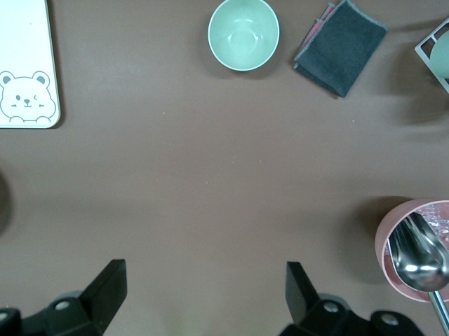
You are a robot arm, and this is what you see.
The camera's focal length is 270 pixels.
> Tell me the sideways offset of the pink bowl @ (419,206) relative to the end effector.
I'd say 33.8 cm right.
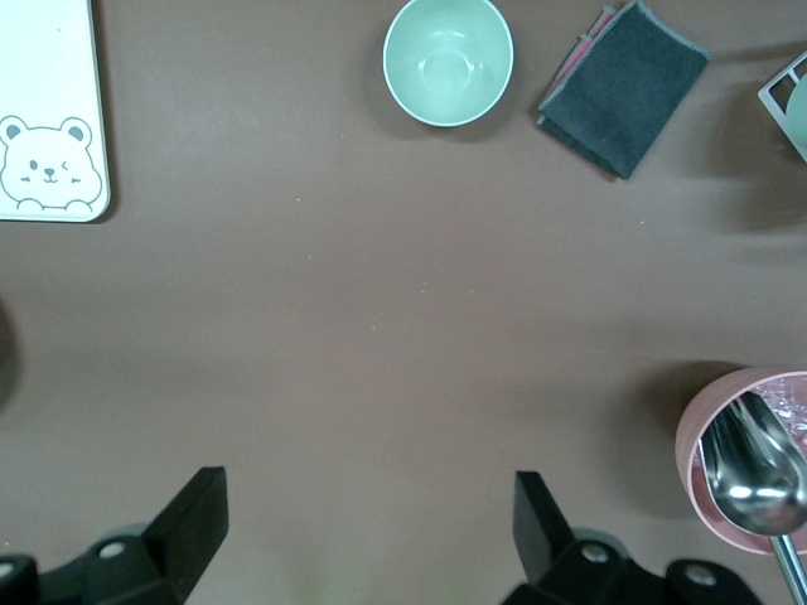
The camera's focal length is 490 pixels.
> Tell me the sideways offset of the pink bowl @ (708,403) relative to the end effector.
I'd say 31.4 cm right.
